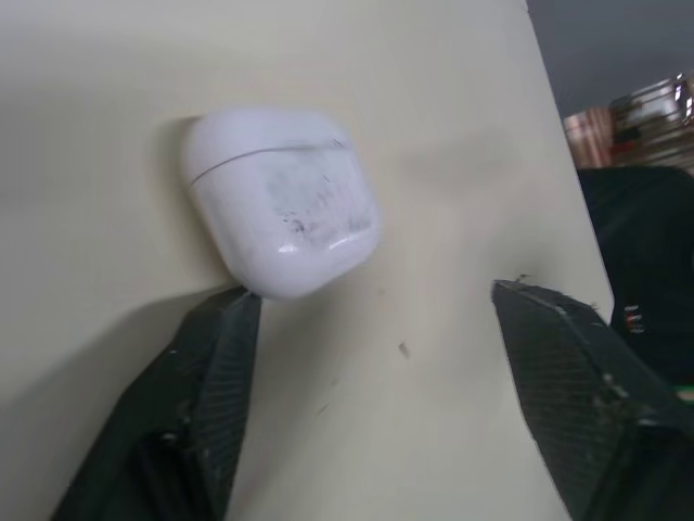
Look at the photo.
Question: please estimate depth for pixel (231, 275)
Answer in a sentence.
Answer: The depth is 8.9cm.

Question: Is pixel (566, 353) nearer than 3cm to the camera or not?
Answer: No

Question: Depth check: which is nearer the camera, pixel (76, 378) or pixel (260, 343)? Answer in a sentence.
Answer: Pixel (76, 378) is nearer.

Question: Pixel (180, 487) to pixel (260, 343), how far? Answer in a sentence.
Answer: My estimate is 3.9cm.

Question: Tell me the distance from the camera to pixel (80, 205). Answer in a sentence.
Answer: The camera is 7.5cm from pixel (80, 205).

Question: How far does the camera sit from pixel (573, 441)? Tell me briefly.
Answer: Close to 6.9cm.

